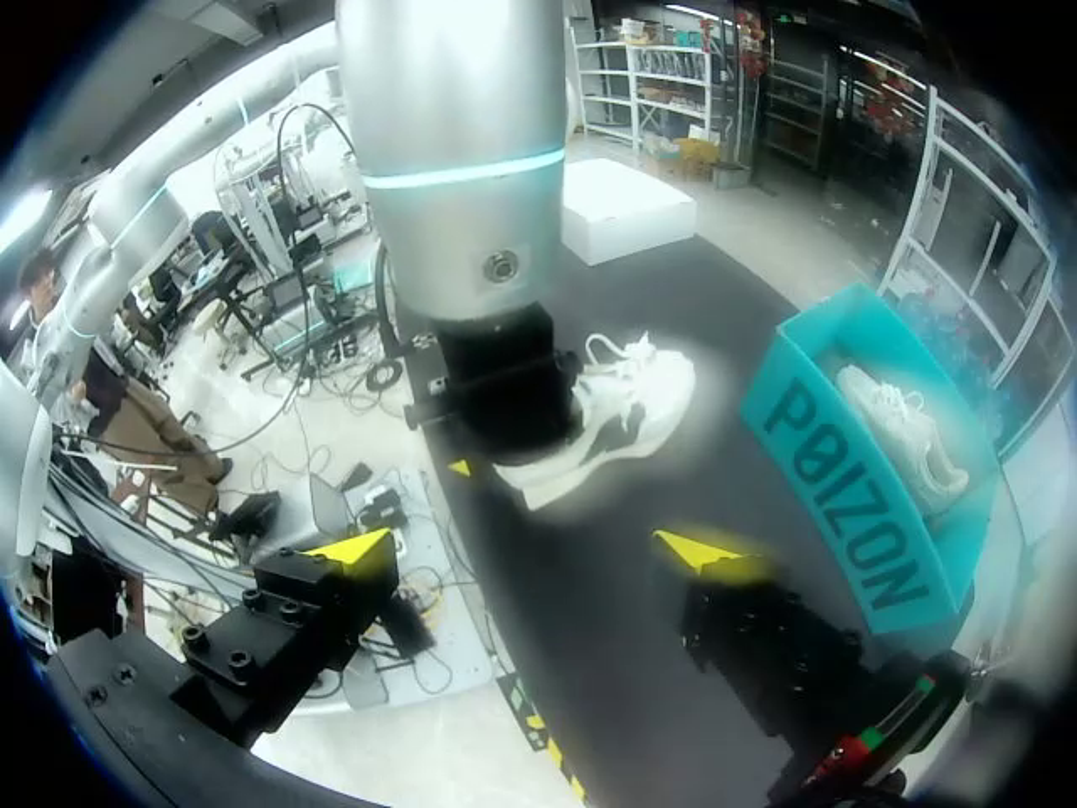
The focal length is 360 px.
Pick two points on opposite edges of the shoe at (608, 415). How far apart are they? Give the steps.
Real span ≈ 23.5 cm
Opposite edges: (543, 505), (657, 349)
Apparent span = sqrt((657 - 543)^2 + (505 - 349)^2) = 193 px
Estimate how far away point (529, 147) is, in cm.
11.0
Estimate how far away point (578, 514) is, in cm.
39.6
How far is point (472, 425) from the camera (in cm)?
21.0
